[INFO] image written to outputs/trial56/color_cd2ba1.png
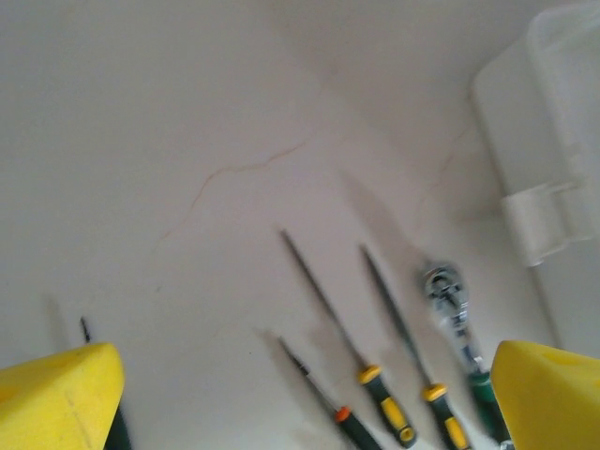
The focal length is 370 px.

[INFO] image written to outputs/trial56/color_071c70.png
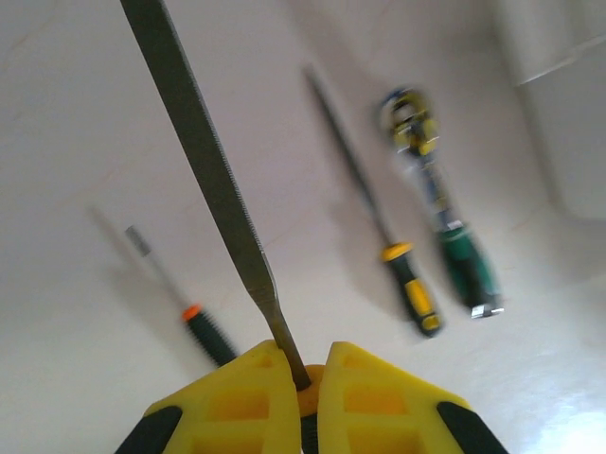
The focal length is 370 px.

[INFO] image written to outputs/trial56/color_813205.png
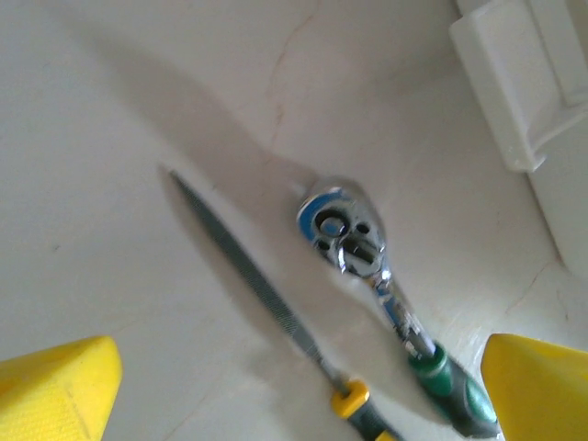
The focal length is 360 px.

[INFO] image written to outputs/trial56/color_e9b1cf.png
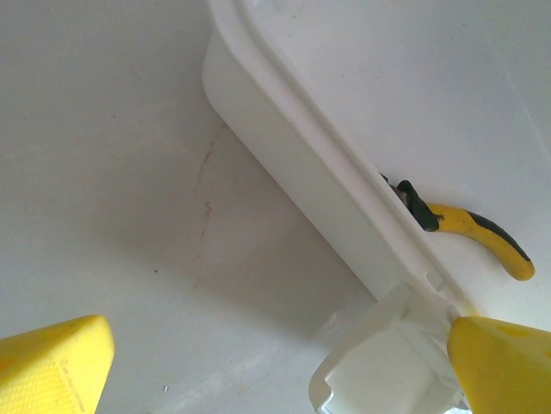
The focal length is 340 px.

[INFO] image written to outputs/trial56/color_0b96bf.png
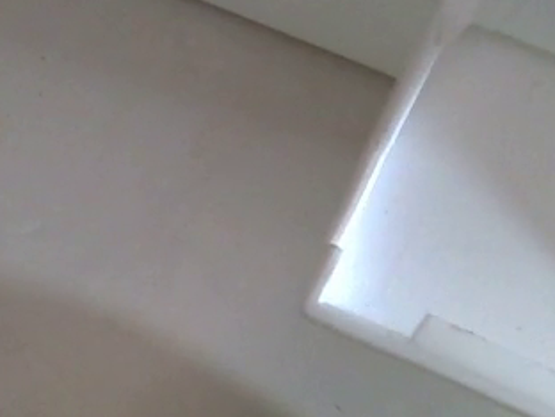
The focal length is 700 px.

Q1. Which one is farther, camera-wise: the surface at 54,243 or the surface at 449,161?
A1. The surface at 54,243 is deeper.

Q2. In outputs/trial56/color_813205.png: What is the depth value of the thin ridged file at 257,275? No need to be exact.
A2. It's about 6 in away.

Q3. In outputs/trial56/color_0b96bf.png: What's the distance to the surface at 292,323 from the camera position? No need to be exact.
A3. Maybe 4 in.

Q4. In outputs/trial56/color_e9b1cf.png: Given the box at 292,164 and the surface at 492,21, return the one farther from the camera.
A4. It's the surface at 492,21.

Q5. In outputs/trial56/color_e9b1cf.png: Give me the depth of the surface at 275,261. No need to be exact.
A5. The surface at 275,261 sits about 6 in away.

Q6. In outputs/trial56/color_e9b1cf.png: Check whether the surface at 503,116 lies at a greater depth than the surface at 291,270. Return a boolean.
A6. true

